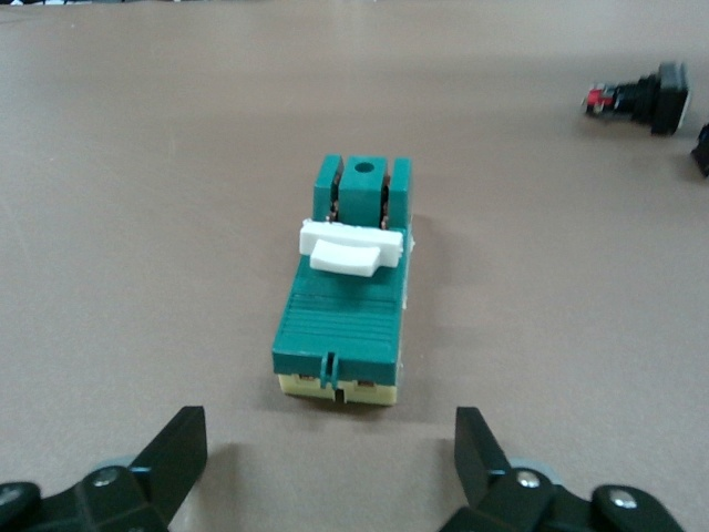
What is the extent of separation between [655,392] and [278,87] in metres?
0.360

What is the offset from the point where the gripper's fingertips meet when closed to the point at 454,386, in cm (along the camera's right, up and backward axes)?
(4.8, 1.8, -0.2)

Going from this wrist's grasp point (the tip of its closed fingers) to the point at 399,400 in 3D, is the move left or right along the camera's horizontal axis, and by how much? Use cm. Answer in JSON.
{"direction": "right", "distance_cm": 2.6}

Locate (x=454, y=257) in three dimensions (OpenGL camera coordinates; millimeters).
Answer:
(49, 7, -218)

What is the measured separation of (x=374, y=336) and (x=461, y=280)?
75 millimetres

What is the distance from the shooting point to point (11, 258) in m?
0.229

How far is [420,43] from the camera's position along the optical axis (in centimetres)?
45.9

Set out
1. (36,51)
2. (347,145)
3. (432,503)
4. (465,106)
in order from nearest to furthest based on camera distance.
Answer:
(432,503), (347,145), (465,106), (36,51)

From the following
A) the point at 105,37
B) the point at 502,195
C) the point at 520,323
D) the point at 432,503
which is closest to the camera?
the point at 432,503

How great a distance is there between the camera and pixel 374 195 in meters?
0.181

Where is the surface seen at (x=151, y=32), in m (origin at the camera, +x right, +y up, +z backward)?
(-0.255, 0.294, -0.525)

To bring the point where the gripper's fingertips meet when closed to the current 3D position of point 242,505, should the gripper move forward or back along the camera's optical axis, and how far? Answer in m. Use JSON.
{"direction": "back", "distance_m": 0.027}

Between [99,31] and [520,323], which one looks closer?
[520,323]

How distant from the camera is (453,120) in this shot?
1.074 feet

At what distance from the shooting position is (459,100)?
35.2cm

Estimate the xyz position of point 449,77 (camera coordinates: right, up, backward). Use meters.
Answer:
(0.083, 0.177, -0.389)

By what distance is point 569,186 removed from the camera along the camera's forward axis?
259mm

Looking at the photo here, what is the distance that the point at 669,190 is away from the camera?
0.253 m

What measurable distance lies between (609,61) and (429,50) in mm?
173

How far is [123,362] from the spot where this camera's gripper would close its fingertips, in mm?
92

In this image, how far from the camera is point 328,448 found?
150 mm

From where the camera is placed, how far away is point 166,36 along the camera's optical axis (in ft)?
1.675

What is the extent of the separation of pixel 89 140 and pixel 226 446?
0.932ft

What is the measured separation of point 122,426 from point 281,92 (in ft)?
1.001

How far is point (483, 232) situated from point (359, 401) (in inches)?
4.72

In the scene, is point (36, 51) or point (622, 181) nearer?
point (622, 181)

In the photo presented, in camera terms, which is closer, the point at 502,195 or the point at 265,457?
the point at 265,457
